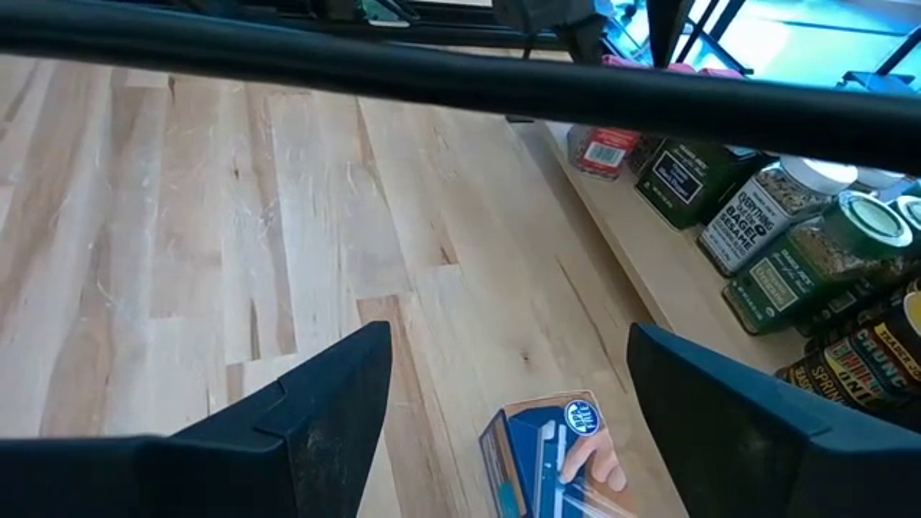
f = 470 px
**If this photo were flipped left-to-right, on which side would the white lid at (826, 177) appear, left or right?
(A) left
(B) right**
A

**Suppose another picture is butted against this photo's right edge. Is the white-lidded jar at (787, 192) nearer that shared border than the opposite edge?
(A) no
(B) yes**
B

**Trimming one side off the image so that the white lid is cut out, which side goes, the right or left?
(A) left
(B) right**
B

